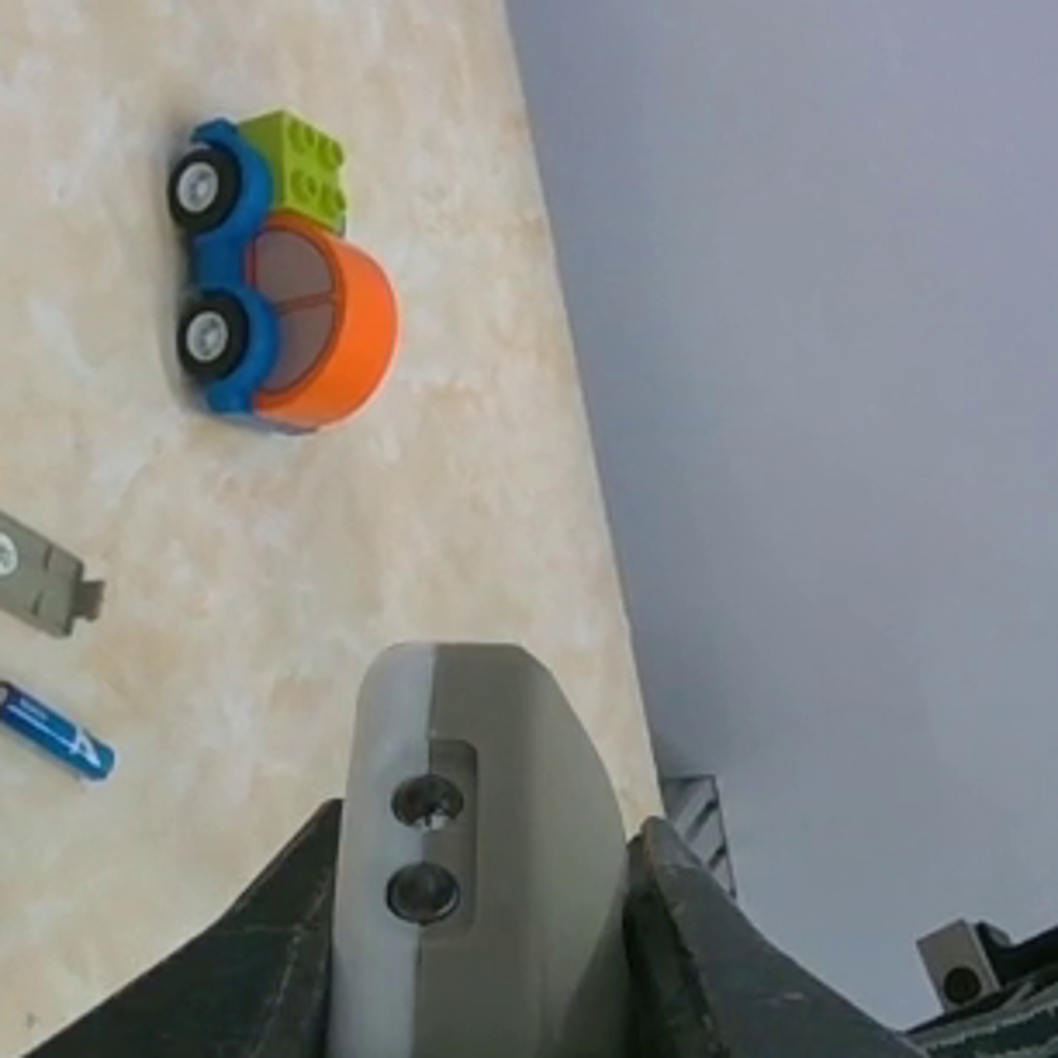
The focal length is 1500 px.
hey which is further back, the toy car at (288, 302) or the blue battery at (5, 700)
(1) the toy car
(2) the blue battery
(1)
